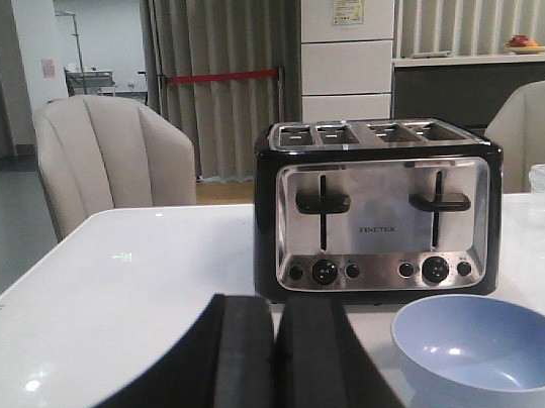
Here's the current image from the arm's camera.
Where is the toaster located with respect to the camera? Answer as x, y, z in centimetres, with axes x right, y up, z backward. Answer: (10.2, 0.9, -51.0)
